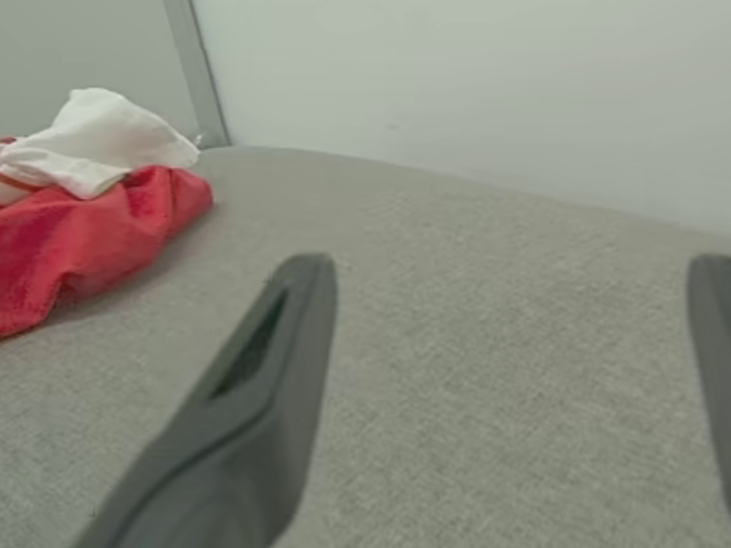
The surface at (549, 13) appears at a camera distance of 665 millimetres.
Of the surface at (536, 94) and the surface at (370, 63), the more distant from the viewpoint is the surface at (370, 63).
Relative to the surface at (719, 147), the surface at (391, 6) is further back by 179 millimetres.
